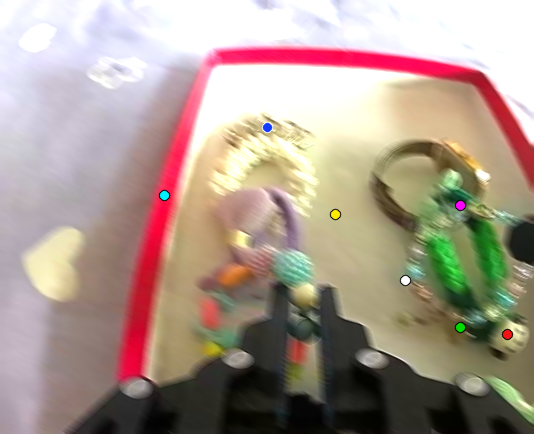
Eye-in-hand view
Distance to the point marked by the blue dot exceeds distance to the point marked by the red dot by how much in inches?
3.4 in
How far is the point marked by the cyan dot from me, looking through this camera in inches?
5.8 in
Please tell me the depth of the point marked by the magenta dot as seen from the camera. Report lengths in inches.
5.4 in
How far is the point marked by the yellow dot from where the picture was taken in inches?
6.4 in
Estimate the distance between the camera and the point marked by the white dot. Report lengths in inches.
5.6 in
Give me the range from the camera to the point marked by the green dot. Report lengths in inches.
4.8 in
